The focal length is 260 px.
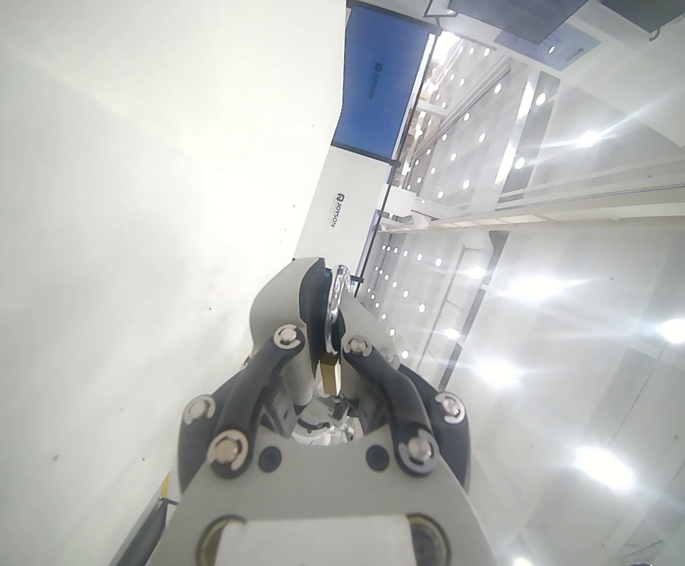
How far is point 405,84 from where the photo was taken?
2.70m

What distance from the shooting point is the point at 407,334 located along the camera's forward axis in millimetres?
6272

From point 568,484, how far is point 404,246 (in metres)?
5.12

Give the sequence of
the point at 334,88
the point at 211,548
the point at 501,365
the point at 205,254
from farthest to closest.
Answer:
1. the point at 501,365
2. the point at 334,88
3. the point at 205,254
4. the point at 211,548

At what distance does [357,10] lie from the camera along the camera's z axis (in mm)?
2505

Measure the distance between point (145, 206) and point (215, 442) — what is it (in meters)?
0.10

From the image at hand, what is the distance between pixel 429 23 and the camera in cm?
251.3

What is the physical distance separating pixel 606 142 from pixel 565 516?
13.063ft

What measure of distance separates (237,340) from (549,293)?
3.98m

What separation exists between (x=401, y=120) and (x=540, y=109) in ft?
7.77

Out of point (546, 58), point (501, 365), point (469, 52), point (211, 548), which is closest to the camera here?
point (211, 548)

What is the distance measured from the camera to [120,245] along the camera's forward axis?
0.10m

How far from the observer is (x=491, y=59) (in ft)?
12.68

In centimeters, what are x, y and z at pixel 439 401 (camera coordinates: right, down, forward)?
(3.1, 3.4, 7.3)

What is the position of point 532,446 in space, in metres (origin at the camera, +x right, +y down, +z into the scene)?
(2.346, 1.926, 2.836)

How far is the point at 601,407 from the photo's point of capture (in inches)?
91.79

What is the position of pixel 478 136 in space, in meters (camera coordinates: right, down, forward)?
(2.648, -2.637, 4.504)

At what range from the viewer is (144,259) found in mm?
122

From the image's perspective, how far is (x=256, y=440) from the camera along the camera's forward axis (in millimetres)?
63

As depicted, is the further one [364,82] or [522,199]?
[522,199]

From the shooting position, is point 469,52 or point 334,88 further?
point 469,52

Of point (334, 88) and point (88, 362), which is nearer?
point (88, 362)

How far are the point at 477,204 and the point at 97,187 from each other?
17.723 feet
